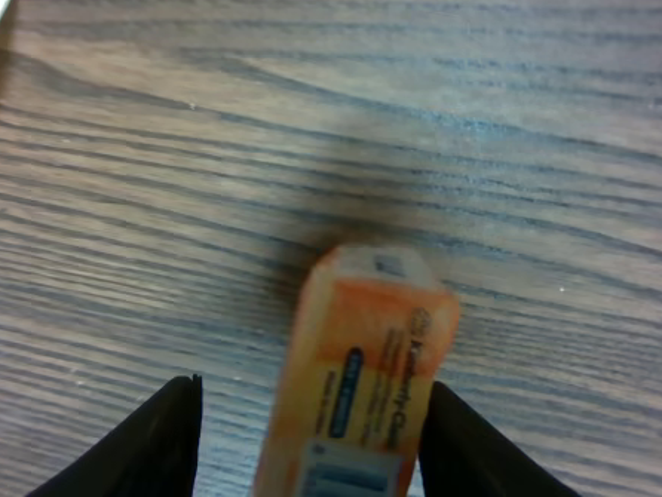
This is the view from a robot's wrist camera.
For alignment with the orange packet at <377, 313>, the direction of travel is right.
